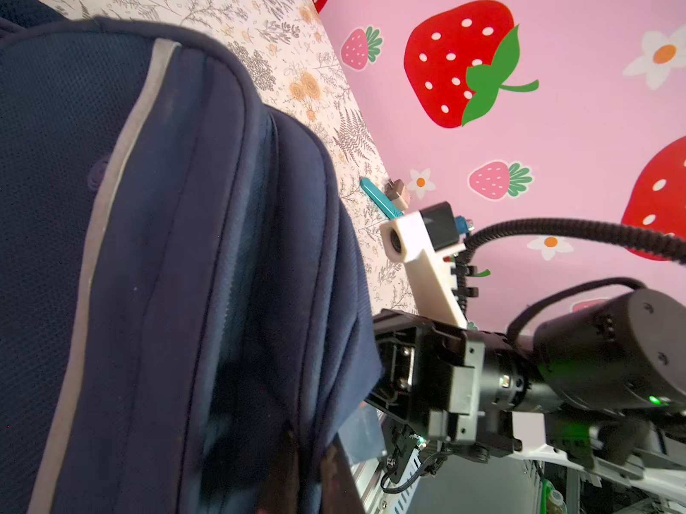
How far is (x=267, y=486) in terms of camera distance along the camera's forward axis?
6.4 cm

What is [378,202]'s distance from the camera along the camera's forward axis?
554mm

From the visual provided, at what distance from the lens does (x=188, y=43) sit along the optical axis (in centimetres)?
11.1

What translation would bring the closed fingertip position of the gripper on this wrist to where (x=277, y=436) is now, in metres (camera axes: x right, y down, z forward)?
(-0.008, -0.005, -0.010)

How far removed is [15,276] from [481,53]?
24.88 inches

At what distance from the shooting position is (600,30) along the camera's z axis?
17.45 inches

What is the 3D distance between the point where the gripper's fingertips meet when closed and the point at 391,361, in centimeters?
11.8

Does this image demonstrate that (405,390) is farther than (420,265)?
No

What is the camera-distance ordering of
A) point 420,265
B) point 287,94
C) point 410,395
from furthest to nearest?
point 287,94 > point 420,265 > point 410,395

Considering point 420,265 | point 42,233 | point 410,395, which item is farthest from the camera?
point 420,265

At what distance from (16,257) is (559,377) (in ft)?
0.975

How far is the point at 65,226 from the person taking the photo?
0.109 m

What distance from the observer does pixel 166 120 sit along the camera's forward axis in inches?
4.05

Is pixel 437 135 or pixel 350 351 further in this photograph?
pixel 437 135

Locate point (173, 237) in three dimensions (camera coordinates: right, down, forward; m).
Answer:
(-0.054, -0.006, 0.086)

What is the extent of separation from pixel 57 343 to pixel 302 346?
0.333 ft

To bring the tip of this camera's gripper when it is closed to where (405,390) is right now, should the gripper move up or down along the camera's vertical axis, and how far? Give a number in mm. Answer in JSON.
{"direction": "down", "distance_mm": 29}

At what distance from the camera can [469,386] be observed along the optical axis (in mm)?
180

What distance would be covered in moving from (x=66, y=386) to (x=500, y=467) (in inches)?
32.94

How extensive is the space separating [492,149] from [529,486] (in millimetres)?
768

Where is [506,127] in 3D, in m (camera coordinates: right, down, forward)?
(0.273, -0.204, 0.536)

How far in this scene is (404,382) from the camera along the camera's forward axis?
0.196 metres

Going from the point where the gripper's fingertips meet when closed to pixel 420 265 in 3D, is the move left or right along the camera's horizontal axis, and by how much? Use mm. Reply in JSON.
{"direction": "right", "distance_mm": 69}

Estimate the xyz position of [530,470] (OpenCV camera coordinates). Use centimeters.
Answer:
(47.6, 51.4, 78.1)

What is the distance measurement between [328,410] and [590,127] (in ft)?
1.935

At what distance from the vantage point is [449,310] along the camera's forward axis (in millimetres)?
215

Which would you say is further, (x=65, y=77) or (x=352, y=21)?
(x=352, y=21)
